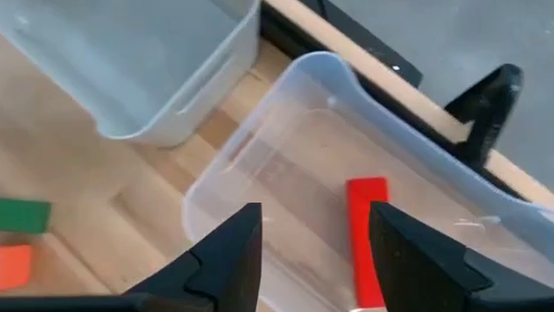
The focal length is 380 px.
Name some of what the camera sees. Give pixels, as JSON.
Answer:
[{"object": "clear tray", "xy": [510, 221]}, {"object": "red bar block", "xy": [363, 242]}]

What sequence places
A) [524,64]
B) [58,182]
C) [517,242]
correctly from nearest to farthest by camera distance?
[517,242] → [58,182] → [524,64]

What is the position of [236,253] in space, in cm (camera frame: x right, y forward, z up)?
(-0.8, 7.4, -1.9)

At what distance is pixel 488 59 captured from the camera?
1163 millimetres

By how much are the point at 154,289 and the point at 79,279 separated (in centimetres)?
28.0

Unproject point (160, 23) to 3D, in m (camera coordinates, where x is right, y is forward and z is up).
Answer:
(-0.101, 0.325, 0.114)

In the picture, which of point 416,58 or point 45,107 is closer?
point 45,107

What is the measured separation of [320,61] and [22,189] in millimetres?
260

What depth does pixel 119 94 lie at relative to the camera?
1.042 feet

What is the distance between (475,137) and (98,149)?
292 mm

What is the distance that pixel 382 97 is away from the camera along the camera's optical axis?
30.1 centimetres

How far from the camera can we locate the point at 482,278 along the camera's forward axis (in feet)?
0.203

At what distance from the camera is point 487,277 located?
6.2 centimetres

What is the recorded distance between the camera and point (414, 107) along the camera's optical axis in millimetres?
302

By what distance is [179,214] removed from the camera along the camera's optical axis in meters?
0.300

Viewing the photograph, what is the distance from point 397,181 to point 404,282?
0.741 ft

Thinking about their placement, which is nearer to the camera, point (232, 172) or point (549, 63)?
point (232, 172)

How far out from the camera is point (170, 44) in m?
0.321
